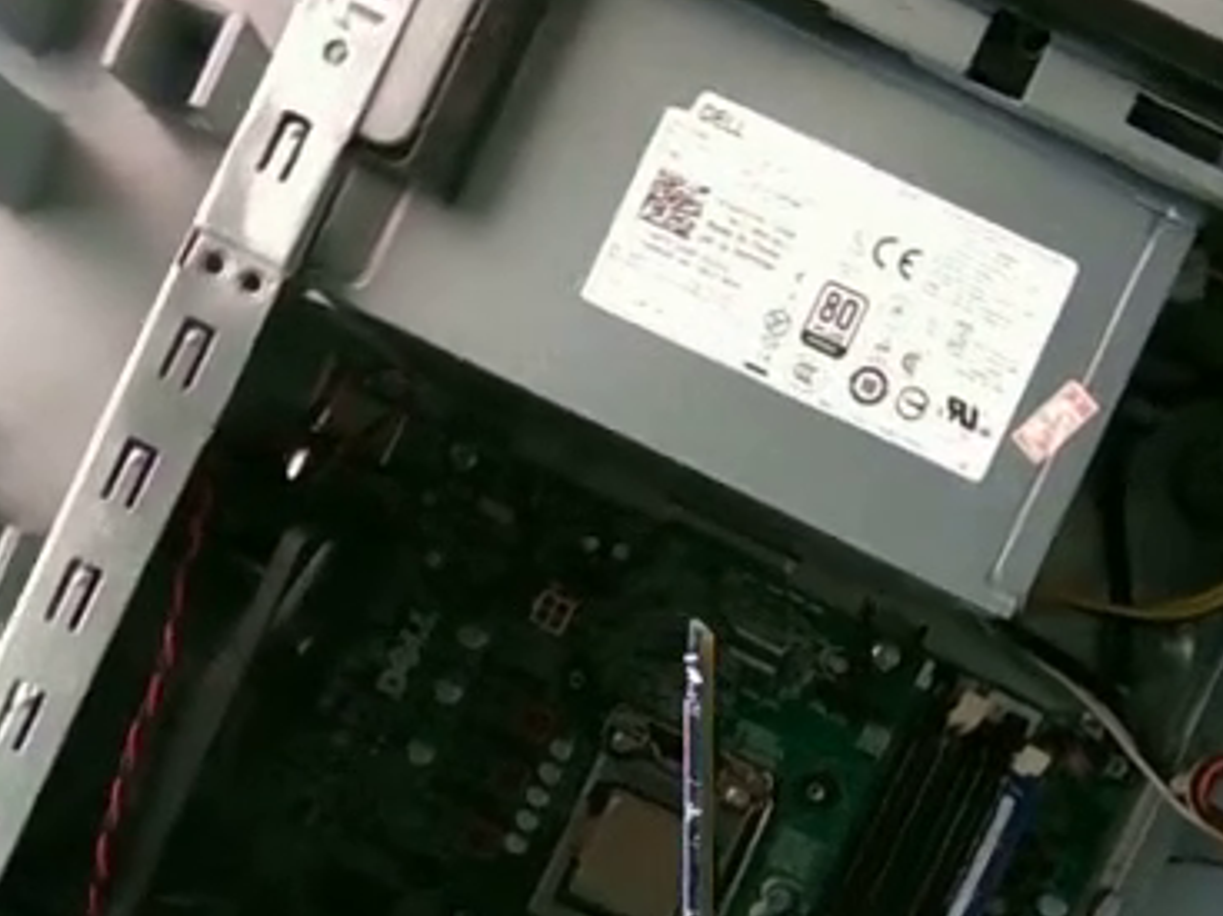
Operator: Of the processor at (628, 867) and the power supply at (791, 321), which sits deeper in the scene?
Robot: the processor
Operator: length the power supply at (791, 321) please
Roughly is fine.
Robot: 12 centimeters
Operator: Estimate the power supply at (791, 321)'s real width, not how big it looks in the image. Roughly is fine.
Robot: 8 centimeters
